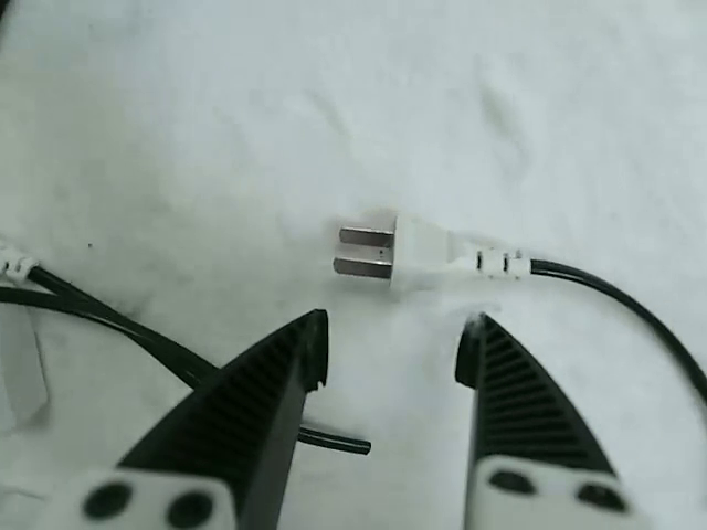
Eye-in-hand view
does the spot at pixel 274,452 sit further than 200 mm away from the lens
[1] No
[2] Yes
1

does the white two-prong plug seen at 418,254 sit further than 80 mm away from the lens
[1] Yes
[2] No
1

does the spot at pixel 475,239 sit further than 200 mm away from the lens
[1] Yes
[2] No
2

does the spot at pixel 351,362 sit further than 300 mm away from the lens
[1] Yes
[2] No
2

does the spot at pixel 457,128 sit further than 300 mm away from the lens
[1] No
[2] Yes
1

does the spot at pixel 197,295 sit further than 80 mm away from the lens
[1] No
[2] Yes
2

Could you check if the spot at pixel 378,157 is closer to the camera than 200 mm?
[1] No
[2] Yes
2

